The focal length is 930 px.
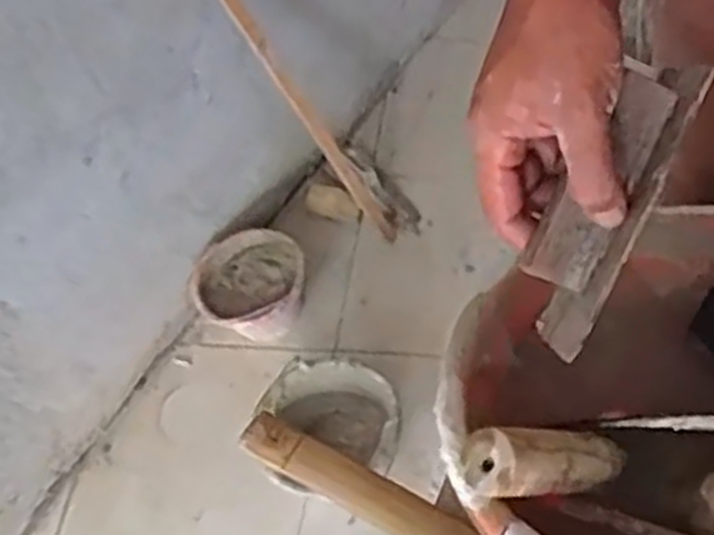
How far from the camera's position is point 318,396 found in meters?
1.86

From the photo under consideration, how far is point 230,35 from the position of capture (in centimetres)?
189.1

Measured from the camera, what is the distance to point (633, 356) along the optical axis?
608 mm

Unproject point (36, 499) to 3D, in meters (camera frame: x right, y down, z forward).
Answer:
(-0.599, 0.448, 1.910)

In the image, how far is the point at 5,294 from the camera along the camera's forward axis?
5.472 ft

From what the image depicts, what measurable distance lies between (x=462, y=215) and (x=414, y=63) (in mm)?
490

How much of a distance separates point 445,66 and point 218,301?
88.8 cm

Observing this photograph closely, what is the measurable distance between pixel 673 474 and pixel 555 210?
199 mm

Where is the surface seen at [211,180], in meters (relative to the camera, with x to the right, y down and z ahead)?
(-0.281, -0.176, 1.981)

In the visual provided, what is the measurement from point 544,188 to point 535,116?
5.7 cm

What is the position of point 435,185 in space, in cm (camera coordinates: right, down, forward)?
(19.5, -19.2, 219.3)

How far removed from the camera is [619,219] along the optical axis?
445 millimetres

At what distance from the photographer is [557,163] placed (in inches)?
19.32

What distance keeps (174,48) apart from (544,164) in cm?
141.6

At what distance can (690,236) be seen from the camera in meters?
0.59

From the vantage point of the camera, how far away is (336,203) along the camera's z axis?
217.4cm

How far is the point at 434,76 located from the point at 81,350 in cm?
109.2

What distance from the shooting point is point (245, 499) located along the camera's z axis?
1.88 m
